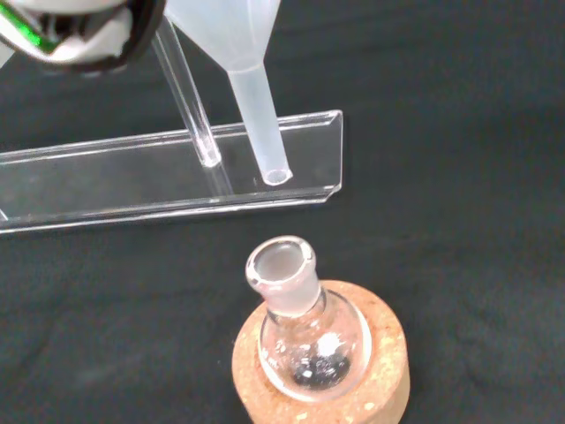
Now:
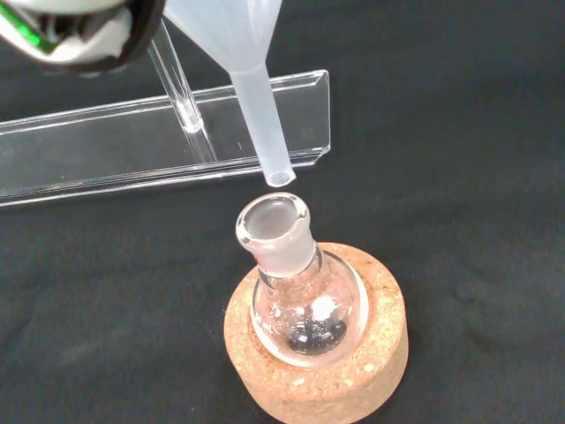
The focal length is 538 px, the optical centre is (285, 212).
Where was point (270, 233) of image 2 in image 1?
[278, 275]
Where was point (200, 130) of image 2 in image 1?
[218, 164]
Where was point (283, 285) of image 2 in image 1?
[289, 323]
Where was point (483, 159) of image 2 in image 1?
[488, 203]
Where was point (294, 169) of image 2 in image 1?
[305, 205]
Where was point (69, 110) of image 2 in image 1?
[94, 140]
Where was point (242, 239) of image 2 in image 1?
[251, 280]
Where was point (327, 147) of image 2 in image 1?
[339, 185]
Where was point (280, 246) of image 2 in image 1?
[287, 288]
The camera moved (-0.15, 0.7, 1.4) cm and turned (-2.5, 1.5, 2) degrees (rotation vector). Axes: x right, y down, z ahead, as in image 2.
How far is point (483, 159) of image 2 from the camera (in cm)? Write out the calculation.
Same point in image 1: (488, 203)
Lens distortion: small
Corrected for the turn = (488, 203) rotated by (2.5, -1.5, -2) degrees = (472, 173)
Shift in y = 173 − 159 = 14 px
Pixels from centre = 173 − 212 = -39 px
Depth = (focal length × move down − pixels from centre × move ahead) ÷ shift = (538 × 0.7 − (-39) × 1.4) ÷ 14 = (376.6 − (-54.6)) ÷ 14 = 431.2 ÷ 14 = 30.8 cm
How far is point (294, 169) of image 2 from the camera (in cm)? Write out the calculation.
Same point in image 1: (305, 205)
Lens distortion: small
Corrected for the turn = (305, 205) rotated by (2.5, -1.5, -2) degrees = (290, 181)
Shift in y = 181 − 169 = 12 px
Pixels from centre = 181 − 212 = -31 px
Depth = (focal length × move down − pixels from centre × move ahead) ÷ shift = (538 × 0.7 − (-31) × 1.4) ÷ 12 = (376.6 − (-43.4)) ÷ 12 = 420 ÷ 12 = 35.0 cm
